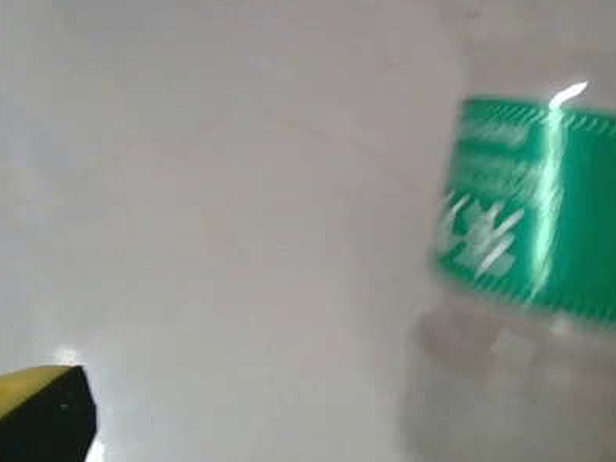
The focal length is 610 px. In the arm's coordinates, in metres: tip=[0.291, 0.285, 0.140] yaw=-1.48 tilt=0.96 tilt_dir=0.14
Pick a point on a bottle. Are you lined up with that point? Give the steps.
Bottle: pixel (601, 8)
Spot straight below the gripper: (405, 456)
Offset right in the picture ≈ 0.084 m
Offset up in the picture ≈ 0.165 m
Picture right, in the arm's axes = (cos(yaw), sin(yaw)) = (cos(-1.48), sin(-1.48)) = (0.091, -0.996)
Picture up, in the arm's axes = (-sin(yaw), cos(yaw)) = (0.996, 0.091)
Move = offset right · picture right + offset up · picture up = 0.084 · (0.091, -0.996) + 0.165 · (0.996, 0.091) = (0.172, -0.069) m
Target = tip + move = (0.291, 0.285) + (0.172, -0.069) = (0.463, 0.216) m
Length of the move = √(0.172² + (-0.069)²) = 0.185 m
Lined up (within 0.02 m)? 0.185 ≥ 0.02, so no
